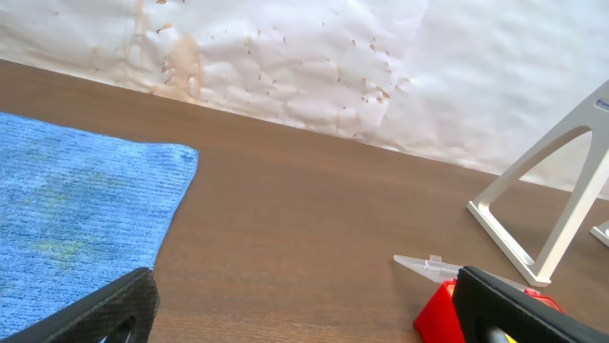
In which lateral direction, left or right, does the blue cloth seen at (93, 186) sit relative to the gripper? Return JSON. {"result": "left"}
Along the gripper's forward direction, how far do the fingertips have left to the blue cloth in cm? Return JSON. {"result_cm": 20.0}
